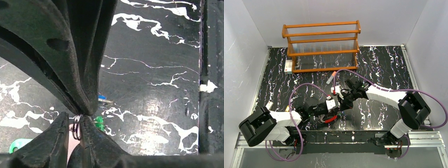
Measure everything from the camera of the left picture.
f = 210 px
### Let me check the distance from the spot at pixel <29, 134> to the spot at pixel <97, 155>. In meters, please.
0.151 metres

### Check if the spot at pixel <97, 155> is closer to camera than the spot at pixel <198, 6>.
yep

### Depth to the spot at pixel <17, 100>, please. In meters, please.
0.213 metres

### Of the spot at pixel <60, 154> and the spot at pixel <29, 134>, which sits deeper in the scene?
the spot at pixel <29, 134>

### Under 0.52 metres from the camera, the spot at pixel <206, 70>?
yep

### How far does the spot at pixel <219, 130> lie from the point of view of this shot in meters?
0.223 metres

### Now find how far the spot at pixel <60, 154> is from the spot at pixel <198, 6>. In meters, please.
0.277 metres

